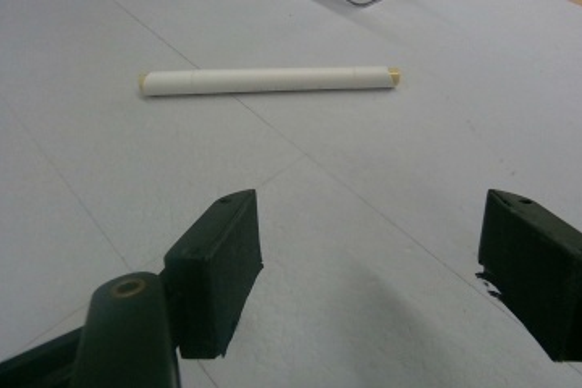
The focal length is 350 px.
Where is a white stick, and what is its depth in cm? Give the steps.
Pixel: (270, 80)
Opposite edges: (139, 84), (399, 76)
Apparent size = √((399 - 139)² + (84 - 76)²) = 260 px
Real size ≈ 14.7 cm
Depth = focal length · real size / apparent size = 350 · 14.7 / 260 = 19.8 cm
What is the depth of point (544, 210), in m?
0.084
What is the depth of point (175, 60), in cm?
21.8
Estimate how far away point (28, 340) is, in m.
0.121
